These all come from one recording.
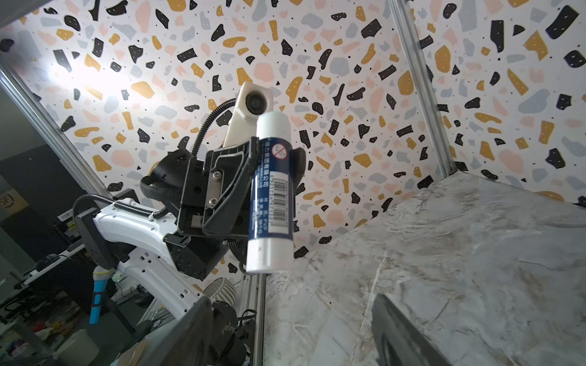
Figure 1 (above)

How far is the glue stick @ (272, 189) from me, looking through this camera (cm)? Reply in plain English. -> Around 12.1 cm.
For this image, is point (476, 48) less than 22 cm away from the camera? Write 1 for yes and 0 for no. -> 0
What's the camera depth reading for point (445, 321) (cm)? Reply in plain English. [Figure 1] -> 38.1 cm, roughly.
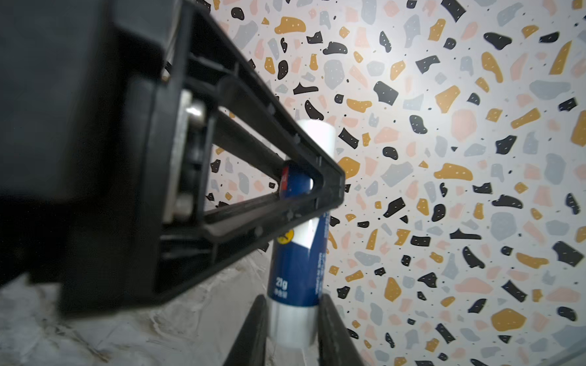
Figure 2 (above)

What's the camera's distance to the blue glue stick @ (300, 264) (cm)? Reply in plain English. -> Around 9.0 cm.
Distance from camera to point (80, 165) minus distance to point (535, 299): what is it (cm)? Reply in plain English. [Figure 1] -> Point (80, 165) is 31.6 cm farther back.
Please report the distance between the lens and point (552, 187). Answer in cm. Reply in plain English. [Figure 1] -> Estimated at 48.8 cm.
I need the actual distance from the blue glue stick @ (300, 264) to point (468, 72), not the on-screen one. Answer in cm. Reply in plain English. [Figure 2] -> Just about 58.2 cm.
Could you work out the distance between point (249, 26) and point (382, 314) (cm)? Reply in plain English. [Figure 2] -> 78.9 cm
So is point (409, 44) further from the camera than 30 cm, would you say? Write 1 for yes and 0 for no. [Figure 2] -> 1
